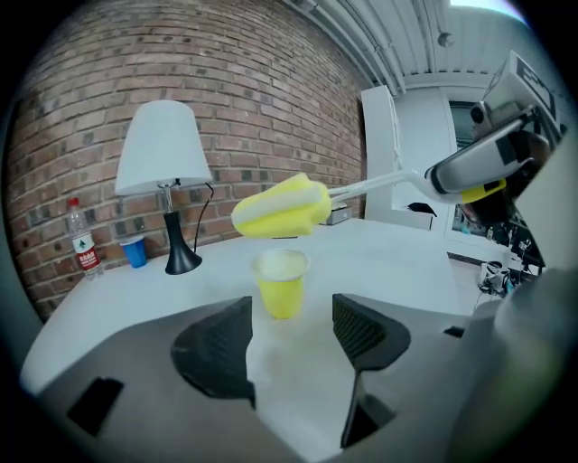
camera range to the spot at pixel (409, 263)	260 millimeters
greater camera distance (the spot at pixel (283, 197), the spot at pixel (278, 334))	the spot at pixel (278, 334)
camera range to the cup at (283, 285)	138 millimeters
